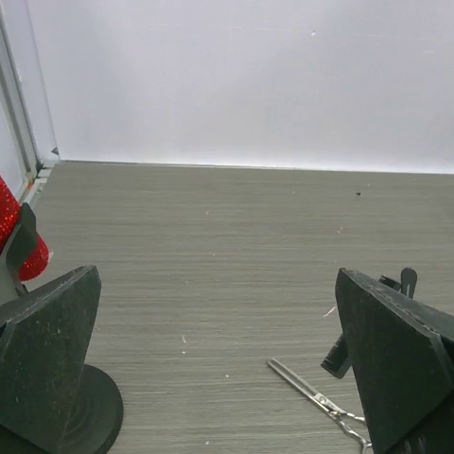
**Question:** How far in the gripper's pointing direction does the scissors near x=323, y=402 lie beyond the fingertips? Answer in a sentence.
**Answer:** Counting only the direction the gripper points, the scissors near x=323, y=402 is ahead of the jaw tips by 50 mm.

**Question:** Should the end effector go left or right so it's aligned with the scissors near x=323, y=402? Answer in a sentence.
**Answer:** Measured against the claw, the scissors near x=323, y=402 lies right.

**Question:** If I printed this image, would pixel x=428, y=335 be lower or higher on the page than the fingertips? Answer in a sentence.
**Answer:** In the image, pixel x=428, y=335 appears lower than the fingertips.

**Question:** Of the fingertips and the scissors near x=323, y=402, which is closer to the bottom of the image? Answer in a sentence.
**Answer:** The scissors near x=323, y=402 is closer to the bottom edge than the fingertips.

